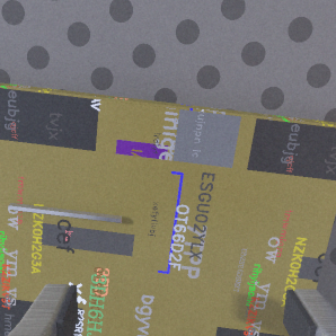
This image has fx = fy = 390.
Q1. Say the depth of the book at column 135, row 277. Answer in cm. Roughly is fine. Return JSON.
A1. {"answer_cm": 19}

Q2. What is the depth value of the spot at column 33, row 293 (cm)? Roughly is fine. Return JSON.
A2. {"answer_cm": 19}

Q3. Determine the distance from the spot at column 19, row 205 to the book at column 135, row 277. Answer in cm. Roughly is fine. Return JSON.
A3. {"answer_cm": 6}

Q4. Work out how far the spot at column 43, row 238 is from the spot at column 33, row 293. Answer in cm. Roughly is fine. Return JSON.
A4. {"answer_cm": 3}

